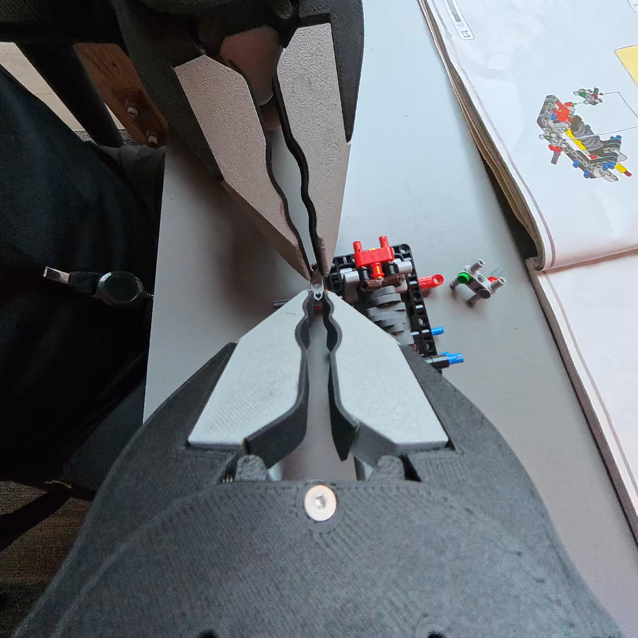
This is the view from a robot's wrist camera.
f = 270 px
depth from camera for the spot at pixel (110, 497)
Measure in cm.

5.4 cm.

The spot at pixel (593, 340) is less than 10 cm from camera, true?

No.

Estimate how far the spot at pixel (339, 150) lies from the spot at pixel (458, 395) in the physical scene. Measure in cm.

11.2 cm.

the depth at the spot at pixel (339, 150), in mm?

121 mm.

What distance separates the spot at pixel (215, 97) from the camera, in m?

0.108 m.

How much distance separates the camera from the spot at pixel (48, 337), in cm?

19.4 cm.

